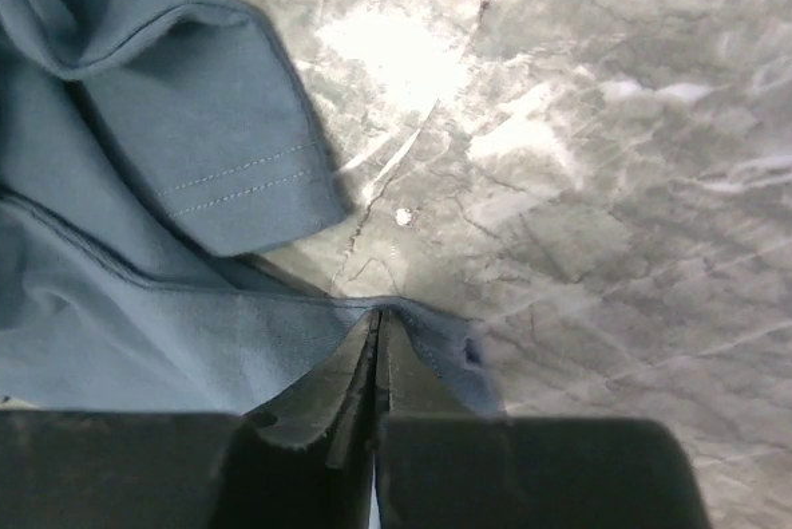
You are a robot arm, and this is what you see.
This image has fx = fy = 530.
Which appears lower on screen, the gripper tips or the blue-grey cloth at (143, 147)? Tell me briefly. The gripper tips are lower in the 2D image.
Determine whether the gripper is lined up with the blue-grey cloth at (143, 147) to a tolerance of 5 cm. No
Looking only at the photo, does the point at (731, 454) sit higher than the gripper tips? No.
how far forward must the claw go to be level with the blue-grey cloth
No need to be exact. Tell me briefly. Around 2 cm forward.
